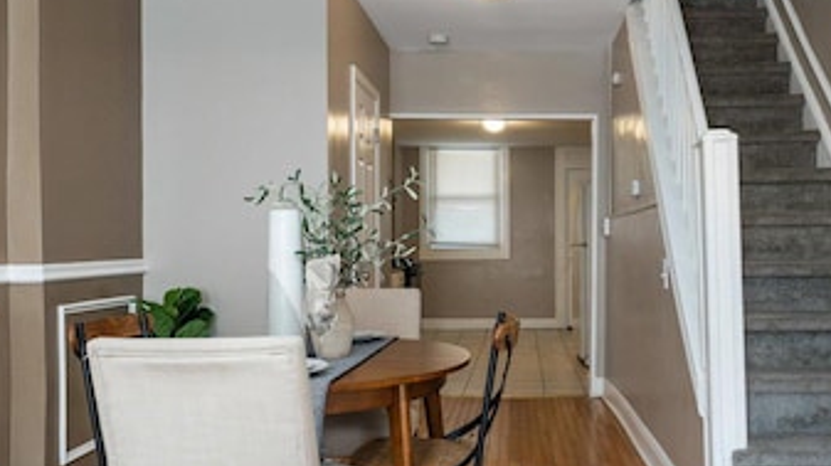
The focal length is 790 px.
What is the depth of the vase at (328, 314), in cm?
239.1
